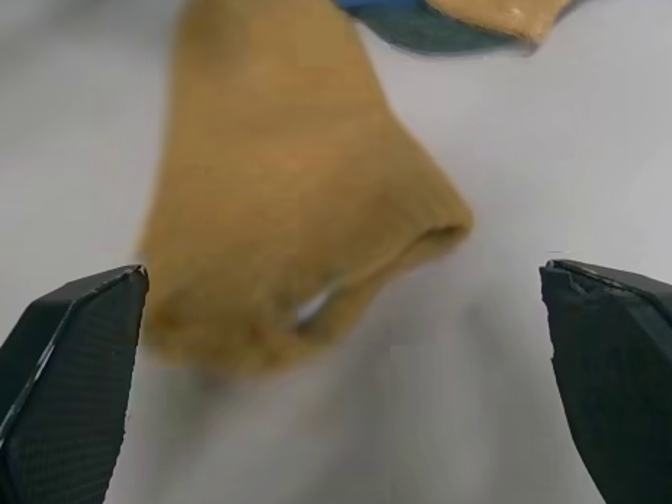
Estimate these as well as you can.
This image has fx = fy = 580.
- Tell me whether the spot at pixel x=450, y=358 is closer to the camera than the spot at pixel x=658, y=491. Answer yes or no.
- No
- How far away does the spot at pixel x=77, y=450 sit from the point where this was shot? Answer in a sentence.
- The spot at pixel x=77, y=450 sits 6.9 centimetres from the camera.
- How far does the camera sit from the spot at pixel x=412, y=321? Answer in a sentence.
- The image puts the spot at pixel x=412, y=321 at a depth of 14.3 centimetres.
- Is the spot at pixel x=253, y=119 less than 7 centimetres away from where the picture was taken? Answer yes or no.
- No
